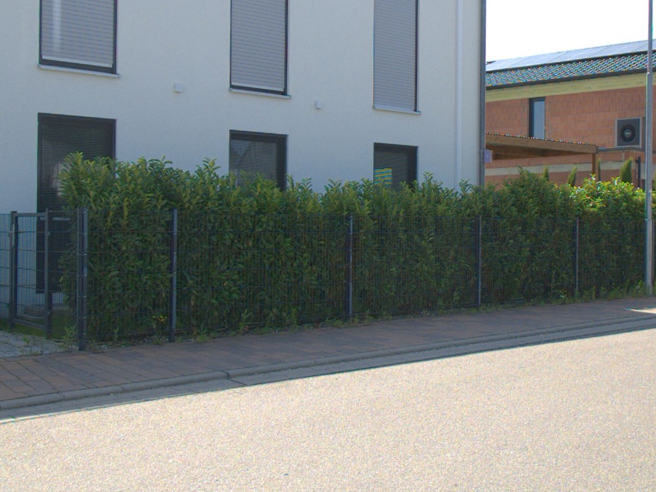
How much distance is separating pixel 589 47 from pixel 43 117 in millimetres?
28593

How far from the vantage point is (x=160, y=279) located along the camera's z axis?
9.44 m

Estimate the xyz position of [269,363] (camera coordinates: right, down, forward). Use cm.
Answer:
(-56, 106, 842)

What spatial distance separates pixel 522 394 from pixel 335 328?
3.61 metres

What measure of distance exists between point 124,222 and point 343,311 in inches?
132

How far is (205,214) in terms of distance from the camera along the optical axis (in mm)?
9796

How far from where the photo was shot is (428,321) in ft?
37.6

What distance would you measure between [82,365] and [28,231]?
384 centimetres

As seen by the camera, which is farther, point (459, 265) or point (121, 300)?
point (459, 265)

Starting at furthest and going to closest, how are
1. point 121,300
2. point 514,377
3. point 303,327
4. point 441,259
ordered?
point 441,259
point 303,327
point 121,300
point 514,377

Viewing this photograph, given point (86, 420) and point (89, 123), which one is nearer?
point (86, 420)

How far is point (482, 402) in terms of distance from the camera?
710cm

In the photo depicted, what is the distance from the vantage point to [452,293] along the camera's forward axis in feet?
41.5

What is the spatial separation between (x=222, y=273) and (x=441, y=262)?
3743 mm

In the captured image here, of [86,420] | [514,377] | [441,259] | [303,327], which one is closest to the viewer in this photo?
[86,420]

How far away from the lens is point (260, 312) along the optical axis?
34.5 feet

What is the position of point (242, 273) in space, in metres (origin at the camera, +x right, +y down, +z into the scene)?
(-0.99, 0.30, 10.24)

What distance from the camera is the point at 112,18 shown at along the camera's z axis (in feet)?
39.7

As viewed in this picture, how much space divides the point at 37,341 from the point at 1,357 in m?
0.80

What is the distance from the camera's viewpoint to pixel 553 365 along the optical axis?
8810mm

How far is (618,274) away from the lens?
1555 cm

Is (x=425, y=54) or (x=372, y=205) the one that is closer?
(x=372, y=205)

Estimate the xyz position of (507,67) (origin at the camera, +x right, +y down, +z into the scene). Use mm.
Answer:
(7302, -6902, 35328)
